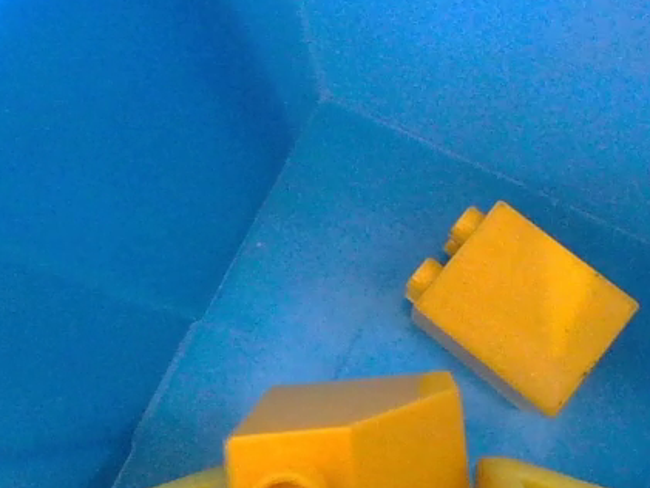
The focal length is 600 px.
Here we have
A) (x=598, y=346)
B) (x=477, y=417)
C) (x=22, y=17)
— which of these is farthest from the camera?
(x=477, y=417)

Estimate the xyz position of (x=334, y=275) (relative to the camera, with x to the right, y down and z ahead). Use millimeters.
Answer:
(3, 9, 166)

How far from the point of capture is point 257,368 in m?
0.164

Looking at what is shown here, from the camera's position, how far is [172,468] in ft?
0.526

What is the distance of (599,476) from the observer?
0.485 feet

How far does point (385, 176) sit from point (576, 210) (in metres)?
0.053

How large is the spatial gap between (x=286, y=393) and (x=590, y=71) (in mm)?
79

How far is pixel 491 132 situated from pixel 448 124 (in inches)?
0.48

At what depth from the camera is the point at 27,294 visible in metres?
0.097

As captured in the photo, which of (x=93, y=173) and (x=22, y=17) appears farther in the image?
(x=93, y=173)

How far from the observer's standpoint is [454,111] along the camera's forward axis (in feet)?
0.480

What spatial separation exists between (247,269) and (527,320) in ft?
0.255

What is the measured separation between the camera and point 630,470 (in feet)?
0.483

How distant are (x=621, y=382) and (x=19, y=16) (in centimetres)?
15.2

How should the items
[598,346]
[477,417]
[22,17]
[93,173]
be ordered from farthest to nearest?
[477,417], [598,346], [93,173], [22,17]

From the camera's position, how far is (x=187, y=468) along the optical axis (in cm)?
16.0

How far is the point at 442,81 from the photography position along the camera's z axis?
0.136 metres

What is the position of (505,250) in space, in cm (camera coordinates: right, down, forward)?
(4.0, 0.2, 13.2)

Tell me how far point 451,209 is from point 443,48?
0.053m

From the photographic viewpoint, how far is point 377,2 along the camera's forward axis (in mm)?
121

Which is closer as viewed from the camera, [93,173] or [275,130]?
[93,173]

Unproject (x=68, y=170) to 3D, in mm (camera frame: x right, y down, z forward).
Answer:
(-39, -11, 93)

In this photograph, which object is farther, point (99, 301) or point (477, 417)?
point (477, 417)
